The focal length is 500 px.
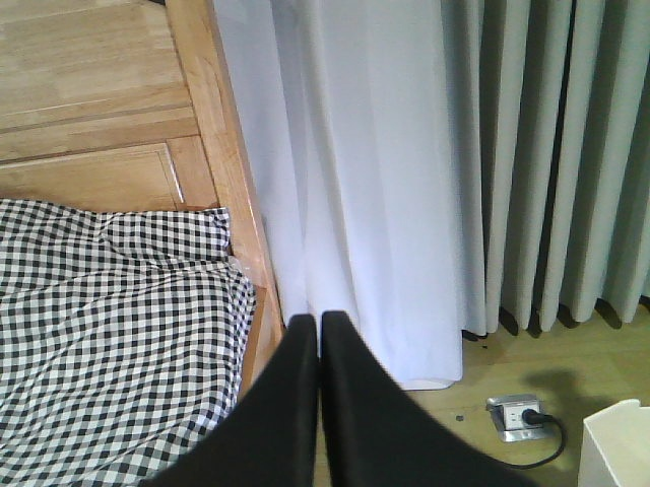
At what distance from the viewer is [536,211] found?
46.60 inches

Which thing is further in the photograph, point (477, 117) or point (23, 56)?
point (477, 117)

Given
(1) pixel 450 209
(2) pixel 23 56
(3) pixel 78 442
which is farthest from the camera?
(1) pixel 450 209

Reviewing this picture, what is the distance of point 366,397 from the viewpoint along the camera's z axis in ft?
0.263

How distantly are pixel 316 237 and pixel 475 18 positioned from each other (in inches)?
20.98

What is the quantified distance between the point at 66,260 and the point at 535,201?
990 millimetres

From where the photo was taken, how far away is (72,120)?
0.895 meters

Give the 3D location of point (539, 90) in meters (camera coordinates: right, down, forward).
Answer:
(0.471, -0.274, 1.063)

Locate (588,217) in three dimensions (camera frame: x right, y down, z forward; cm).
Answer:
(65.3, -1.0, 121.4)

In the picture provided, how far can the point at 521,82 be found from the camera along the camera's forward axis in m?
1.051

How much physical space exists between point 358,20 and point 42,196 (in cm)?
67.3

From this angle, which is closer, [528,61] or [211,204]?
[211,204]

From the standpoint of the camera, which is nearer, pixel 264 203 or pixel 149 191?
pixel 149 191

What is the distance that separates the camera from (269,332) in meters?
1.053

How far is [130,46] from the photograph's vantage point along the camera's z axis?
0.836 meters

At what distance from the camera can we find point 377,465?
6.1 cm

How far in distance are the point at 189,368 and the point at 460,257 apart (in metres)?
0.747

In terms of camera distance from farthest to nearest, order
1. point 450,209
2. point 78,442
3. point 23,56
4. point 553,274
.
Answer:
1. point 553,274
2. point 450,209
3. point 23,56
4. point 78,442

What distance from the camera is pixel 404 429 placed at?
7.1 cm

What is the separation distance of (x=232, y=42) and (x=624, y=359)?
1197 millimetres

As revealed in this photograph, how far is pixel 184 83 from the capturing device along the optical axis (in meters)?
0.861

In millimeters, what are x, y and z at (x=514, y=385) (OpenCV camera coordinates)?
(492, 404, 1253)

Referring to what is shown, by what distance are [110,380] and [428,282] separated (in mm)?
673
